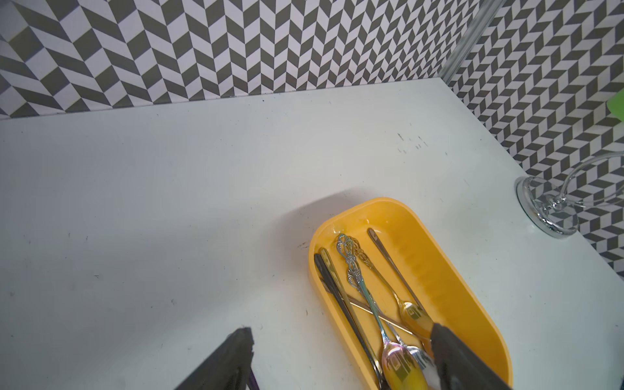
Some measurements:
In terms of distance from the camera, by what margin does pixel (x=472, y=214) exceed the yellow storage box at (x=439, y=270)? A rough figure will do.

6in

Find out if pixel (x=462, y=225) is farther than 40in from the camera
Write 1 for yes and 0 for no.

0

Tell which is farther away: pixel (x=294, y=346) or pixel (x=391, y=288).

pixel (x=391, y=288)

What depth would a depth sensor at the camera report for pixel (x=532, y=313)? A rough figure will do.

15in

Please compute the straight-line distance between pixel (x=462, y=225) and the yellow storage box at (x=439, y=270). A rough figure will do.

7in

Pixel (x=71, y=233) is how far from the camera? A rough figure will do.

10in

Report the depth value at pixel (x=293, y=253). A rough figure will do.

12in

